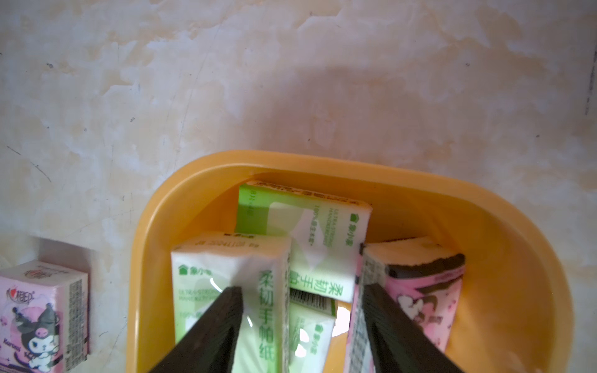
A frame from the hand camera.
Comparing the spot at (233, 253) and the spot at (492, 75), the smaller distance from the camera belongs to the spot at (233, 253).
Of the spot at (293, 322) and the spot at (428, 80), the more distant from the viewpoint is the spot at (428, 80).
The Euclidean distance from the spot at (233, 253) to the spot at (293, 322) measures 5.2 centimeters.
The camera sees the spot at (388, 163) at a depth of 13.9 centimeters.
